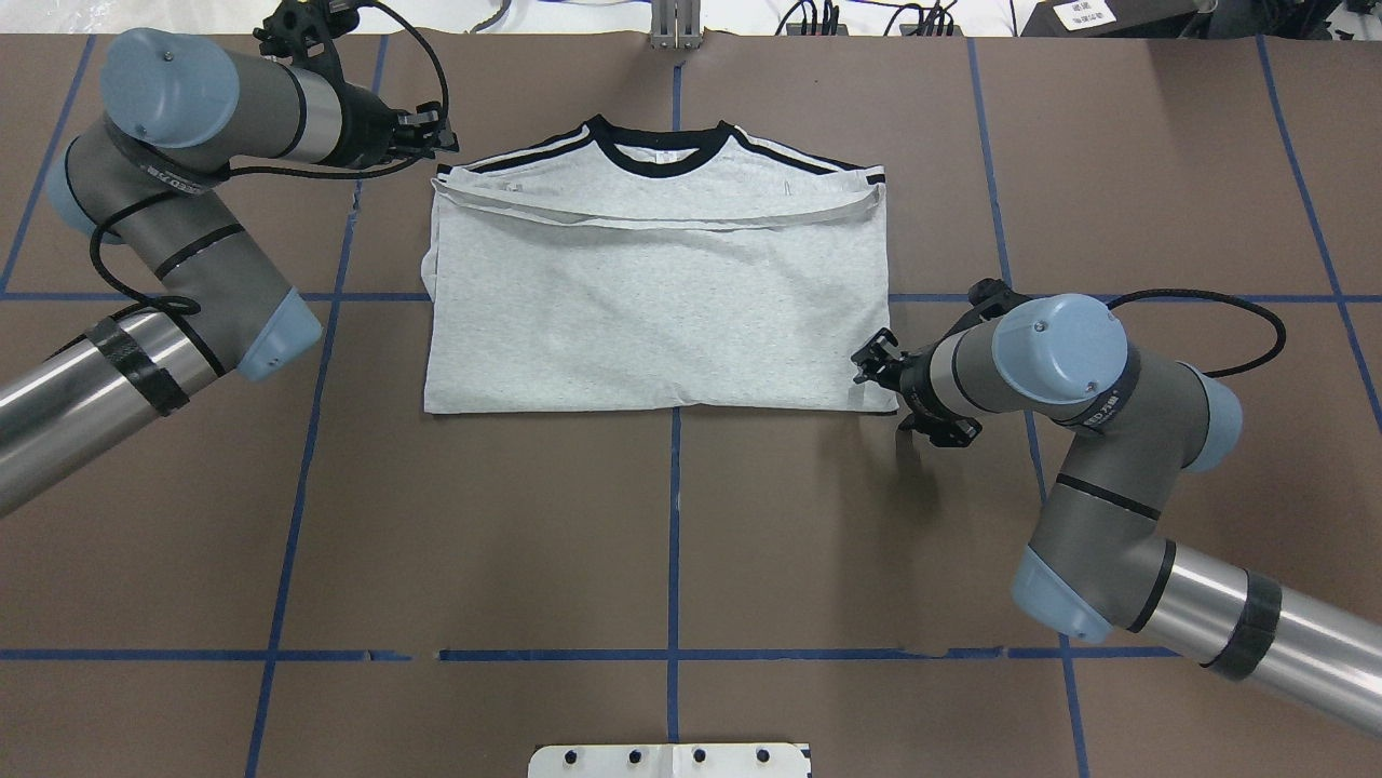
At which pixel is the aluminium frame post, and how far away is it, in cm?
(676, 24), 99.2 cm
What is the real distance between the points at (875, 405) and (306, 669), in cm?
65.2
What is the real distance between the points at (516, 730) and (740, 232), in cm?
59.5
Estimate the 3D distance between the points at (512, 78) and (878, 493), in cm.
72.2
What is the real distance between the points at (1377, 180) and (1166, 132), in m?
0.27
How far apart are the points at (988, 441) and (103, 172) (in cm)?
84.0
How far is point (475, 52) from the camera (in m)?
1.03
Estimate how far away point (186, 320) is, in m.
0.57
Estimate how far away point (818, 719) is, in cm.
73.8
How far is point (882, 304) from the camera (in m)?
0.87
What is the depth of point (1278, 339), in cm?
89.1
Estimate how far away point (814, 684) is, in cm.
75.0
